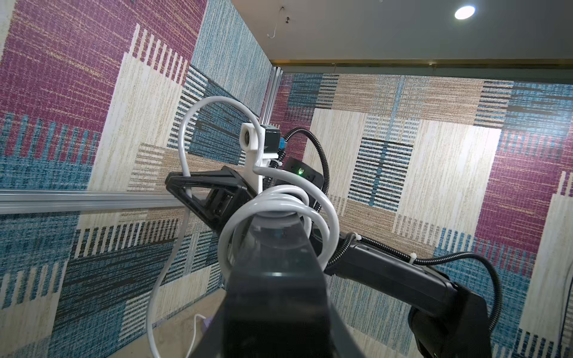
**Give the depth of point 455,108 relative to the camera. Give it in m. Answer in a sentence.**
That's 0.641 metres.

**How far away does point 428,119 sit from the point where this was shot? Give it in m. Answer in a sentence.**
It's roughly 0.665 metres from the lens.

**Estimate, in the real 3D scene, the distance from point 74,246 to point 428,119. Give it in m. Tell me briefly.**
Looks like 0.989 metres.

**Judge whether point 99,92 lies more than 0.2 metres away from the camera.**
Yes

**Of point 74,246 and point 414,159, which sits deeper in the scene? Answer in a sentence.**
That would be point 414,159.

**camera to point 333,124 distance pls
Give it in m. Tell me briefly.**
Around 0.781 metres.

**Please report the distance between the lens and point 124,302. Give it in m. Tell me briefly.**
Roughly 0.520 metres.

